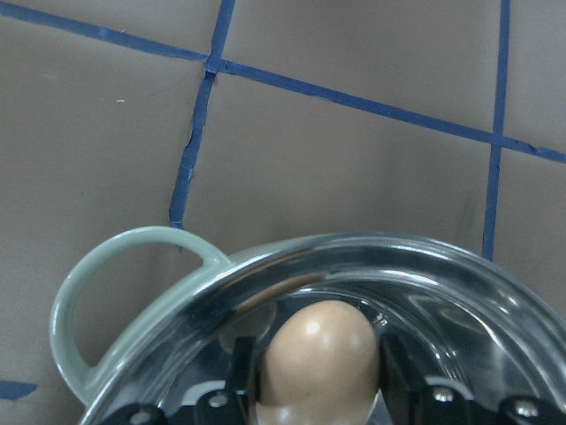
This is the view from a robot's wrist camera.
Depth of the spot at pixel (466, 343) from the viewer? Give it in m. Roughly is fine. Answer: 0.21 m
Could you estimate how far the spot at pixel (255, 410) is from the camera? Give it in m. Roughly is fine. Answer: 0.14 m
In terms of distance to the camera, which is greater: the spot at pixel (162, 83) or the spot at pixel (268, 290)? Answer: the spot at pixel (162, 83)
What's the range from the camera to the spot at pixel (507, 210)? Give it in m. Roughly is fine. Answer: 0.34 m
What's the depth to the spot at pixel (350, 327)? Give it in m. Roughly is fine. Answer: 0.15 m
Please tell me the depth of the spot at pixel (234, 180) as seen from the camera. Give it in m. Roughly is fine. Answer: 0.29 m
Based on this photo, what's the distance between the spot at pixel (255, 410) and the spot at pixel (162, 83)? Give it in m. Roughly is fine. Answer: 0.23 m
